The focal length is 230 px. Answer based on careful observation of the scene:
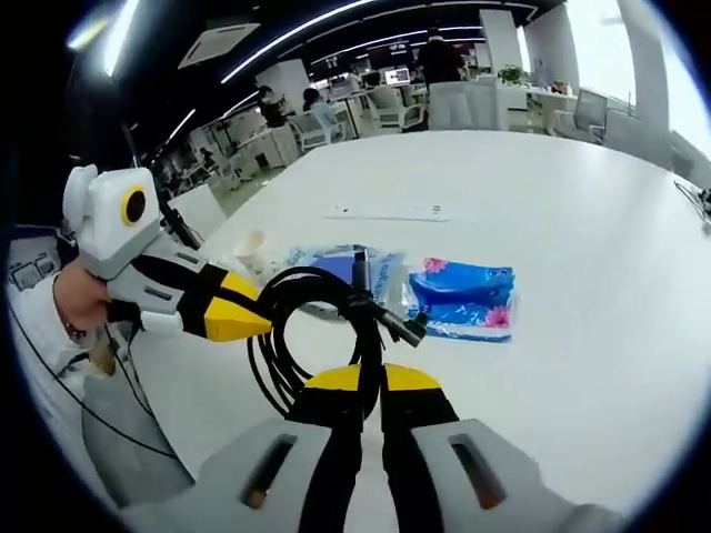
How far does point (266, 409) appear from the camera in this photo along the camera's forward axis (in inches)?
9.02

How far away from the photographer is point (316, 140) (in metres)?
2.665

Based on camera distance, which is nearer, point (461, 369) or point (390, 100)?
point (461, 369)

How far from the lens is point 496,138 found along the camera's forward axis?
25.29 inches

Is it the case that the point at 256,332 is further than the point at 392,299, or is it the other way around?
the point at 392,299

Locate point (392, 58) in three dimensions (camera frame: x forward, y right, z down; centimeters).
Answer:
(229.0, 34.0, -272.0)

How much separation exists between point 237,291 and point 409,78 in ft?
11.440

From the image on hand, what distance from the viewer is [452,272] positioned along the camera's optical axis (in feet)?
0.983

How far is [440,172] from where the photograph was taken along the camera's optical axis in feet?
1.745

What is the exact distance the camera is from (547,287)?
0.796 ft

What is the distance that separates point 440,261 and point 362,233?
6.53 inches

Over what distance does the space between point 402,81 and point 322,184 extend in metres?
2.984

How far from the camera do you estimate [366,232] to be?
0.430 m

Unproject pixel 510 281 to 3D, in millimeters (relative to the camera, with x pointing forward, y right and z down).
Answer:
(225, 159, 25)

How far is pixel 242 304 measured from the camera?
15.2cm

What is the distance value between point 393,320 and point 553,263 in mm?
294

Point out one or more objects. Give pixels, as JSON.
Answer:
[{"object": "cable", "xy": [367, 334]}]

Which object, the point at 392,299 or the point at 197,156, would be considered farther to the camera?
the point at 197,156
